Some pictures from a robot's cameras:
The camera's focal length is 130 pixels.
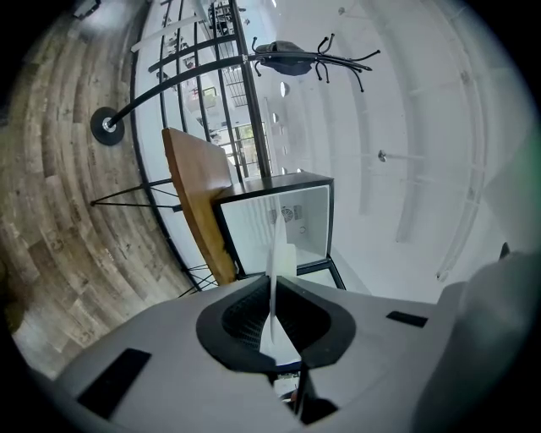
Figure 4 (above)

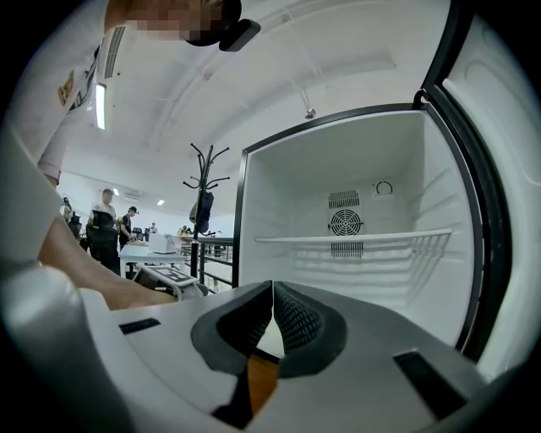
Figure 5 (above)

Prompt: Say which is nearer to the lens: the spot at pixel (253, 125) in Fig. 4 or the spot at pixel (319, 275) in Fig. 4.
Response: the spot at pixel (319, 275) in Fig. 4

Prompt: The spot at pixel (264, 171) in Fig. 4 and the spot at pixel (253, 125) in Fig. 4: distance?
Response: about 41.2 cm

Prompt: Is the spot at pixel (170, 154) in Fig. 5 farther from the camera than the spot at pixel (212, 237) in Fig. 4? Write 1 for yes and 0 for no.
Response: 1

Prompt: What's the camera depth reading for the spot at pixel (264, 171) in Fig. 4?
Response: about 108.9 cm

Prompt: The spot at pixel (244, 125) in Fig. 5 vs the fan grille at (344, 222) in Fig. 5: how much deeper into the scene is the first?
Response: about 294.1 cm

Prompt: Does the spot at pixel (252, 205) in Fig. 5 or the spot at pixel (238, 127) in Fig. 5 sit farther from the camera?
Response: the spot at pixel (238, 127) in Fig. 5

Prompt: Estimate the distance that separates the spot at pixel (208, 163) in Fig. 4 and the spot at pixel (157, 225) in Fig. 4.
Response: about 104.8 cm

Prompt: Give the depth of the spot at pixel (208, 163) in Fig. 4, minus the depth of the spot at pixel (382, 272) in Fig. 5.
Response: 33.3 cm

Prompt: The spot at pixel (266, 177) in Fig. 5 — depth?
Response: about 37.1 cm

